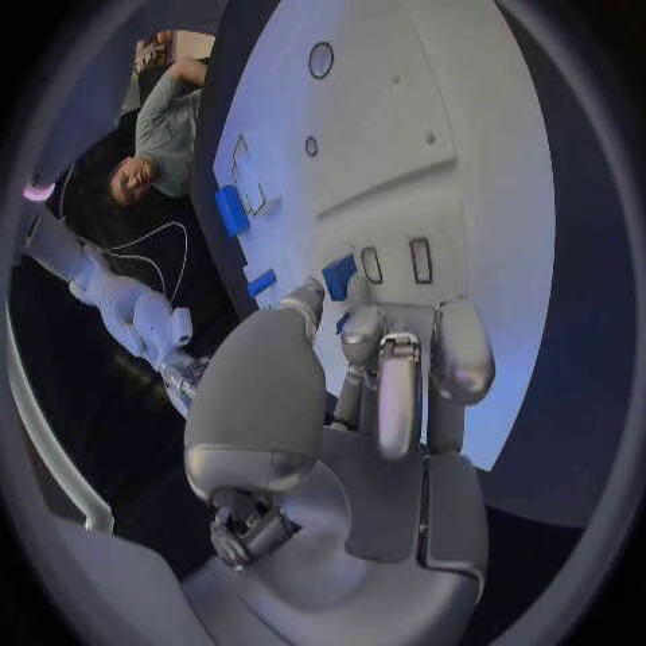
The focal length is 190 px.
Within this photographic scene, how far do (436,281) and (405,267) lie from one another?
0.069 feet

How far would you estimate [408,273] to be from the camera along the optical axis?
0.109 metres

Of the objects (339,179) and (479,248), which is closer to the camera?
(479,248)

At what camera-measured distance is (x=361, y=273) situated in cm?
13.8

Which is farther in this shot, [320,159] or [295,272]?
[295,272]

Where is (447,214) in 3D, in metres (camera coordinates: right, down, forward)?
(0.063, -0.045, 0.077)

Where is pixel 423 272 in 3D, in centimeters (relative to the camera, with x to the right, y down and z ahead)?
(5.9, -2.4, 10.2)

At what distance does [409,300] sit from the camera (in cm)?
11.8

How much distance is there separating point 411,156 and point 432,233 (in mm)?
35

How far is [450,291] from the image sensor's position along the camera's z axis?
0.094 meters

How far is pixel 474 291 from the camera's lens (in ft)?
0.289

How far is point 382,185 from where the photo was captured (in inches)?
3.90

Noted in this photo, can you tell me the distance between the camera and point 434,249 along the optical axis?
9.1cm

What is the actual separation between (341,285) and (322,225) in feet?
0.163

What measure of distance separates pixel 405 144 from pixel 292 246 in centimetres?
13.9

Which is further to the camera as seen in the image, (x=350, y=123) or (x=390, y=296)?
(x=390, y=296)

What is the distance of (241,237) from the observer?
0.908 ft

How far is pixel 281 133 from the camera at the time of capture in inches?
4.72

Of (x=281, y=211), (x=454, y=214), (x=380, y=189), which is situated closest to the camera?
(x=454, y=214)

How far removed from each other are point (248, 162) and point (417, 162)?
0.159m

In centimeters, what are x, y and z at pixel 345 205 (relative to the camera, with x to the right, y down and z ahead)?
(1.4, -6.9, 12.4)

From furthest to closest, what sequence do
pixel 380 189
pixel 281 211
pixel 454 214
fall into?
pixel 281 211, pixel 380 189, pixel 454 214
